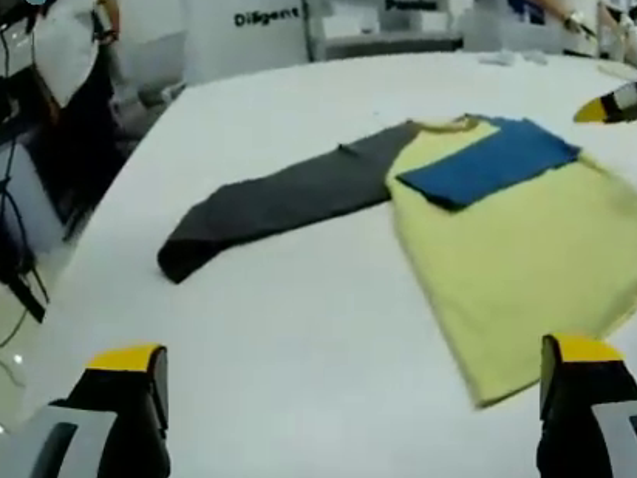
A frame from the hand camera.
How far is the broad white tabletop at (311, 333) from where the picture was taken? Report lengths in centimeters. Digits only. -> 23.9
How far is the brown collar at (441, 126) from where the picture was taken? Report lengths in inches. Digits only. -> 18.7
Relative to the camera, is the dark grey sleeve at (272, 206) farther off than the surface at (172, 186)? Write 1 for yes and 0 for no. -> 0
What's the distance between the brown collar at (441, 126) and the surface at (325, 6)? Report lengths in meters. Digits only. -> 2.069
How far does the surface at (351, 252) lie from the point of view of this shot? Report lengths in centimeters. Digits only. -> 29.9
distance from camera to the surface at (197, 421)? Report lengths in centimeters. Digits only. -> 19.0
